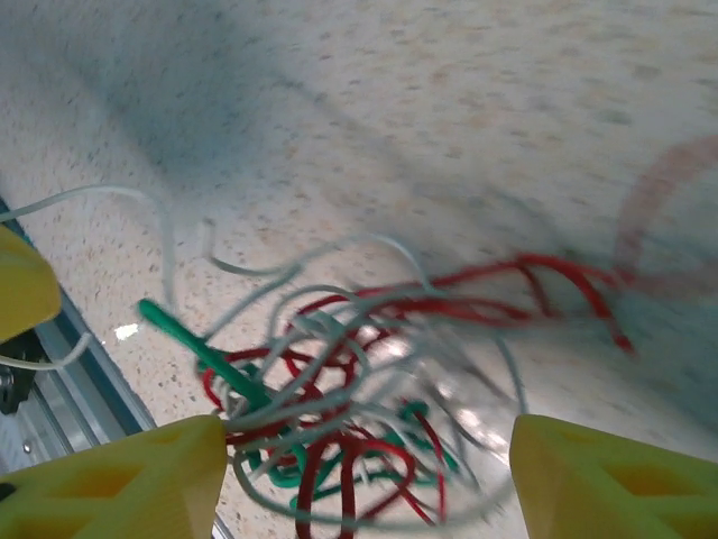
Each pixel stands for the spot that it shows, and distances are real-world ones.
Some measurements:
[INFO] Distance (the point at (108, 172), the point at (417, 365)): 20.8 centimetres
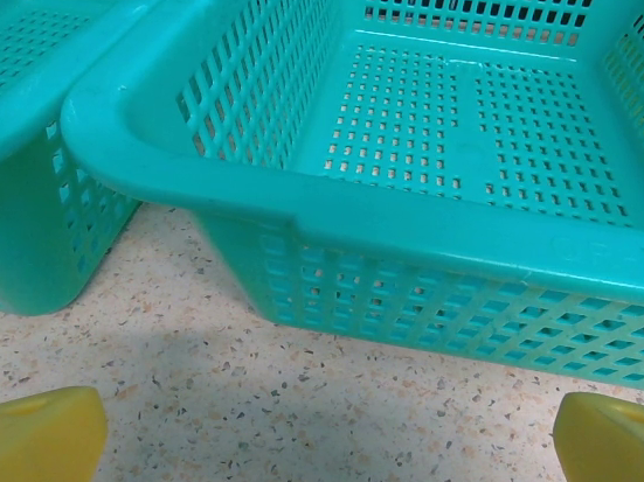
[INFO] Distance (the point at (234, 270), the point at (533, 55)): 33.0 centimetres
